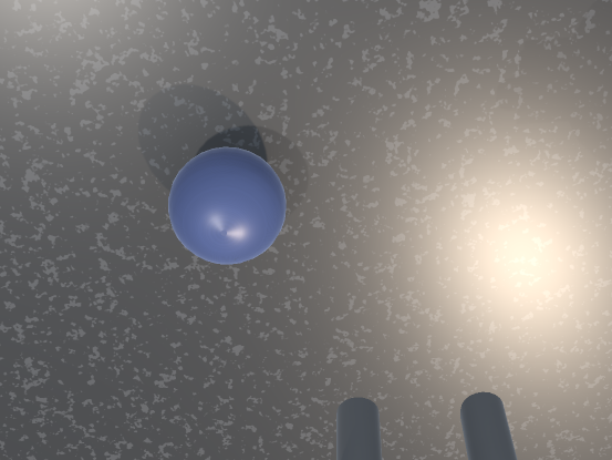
Check the photo: how much farther is the surface at (177, 36) than the surface at (493, 397)? Measure in metres.
0.127
Find the depth of the surface at (599, 80). Measure in metres.
0.299
From this vantage point, how far off is the surface at (282, 312)? Measure in metres.
0.341
Q: distance between the surface at (282, 312) and the ball at pixel (227, 205)? Measure in metres.
0.077
Can you tell how far the surface at (446, 143) is from the camera? Measure in metres.
0.309
From this vantage point, how far off is the ball at pixel (227, 205)? Measure in metres.
0.277
